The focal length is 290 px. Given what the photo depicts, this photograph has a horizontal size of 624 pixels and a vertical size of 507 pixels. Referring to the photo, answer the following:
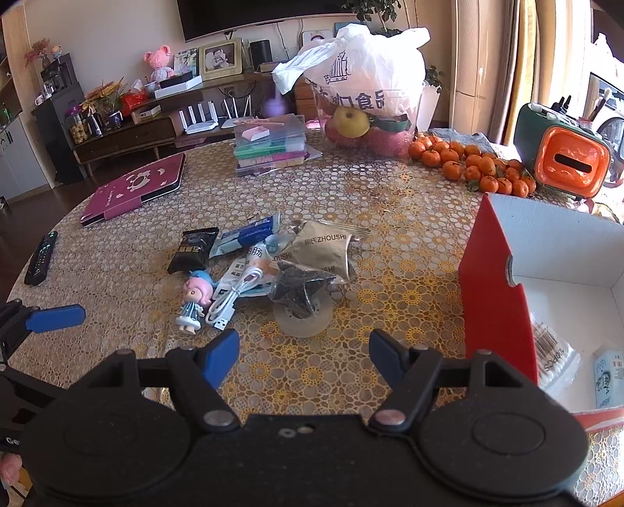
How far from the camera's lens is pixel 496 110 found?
1082 millimetres

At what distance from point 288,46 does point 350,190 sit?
1647 millimetres

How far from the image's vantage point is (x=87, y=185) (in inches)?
75.03

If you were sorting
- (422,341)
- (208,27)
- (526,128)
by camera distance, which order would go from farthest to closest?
(208,27) → (526,128) → (422,341)

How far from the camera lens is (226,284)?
32.3 centimetres

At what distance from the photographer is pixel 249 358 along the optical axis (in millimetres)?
268

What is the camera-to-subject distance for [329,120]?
0.51 metres

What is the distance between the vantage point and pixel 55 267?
417 millimetres

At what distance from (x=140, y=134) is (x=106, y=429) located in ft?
7.14

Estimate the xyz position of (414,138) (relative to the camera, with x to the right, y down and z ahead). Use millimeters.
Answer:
(219, -259, 516)

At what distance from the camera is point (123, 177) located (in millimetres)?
581

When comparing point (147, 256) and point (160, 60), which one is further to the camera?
point (160, 60)

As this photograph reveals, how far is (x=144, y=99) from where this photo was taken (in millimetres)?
1573

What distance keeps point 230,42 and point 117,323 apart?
193.7 centimetres

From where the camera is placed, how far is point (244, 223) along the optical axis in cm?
41.5

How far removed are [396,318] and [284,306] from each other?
0.11 m

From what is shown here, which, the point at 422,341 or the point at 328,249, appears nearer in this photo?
the point at 422,341

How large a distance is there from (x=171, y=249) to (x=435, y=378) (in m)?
0.40

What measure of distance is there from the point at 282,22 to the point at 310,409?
1.99 meters

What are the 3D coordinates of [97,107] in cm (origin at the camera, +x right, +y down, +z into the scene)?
(-164.4, -127.1, 160.7)

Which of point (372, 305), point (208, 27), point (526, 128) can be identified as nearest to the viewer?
point (372, 305)

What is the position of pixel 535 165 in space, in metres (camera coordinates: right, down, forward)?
(0.410, -0.183, 0.376)

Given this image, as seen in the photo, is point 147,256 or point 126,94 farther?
point 126,94
